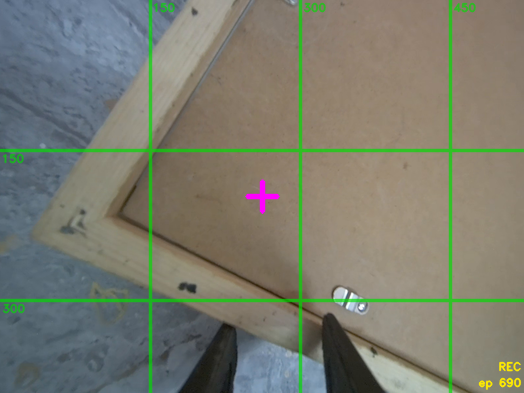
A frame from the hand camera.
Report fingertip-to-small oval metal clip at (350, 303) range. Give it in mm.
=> approx. 43 mm
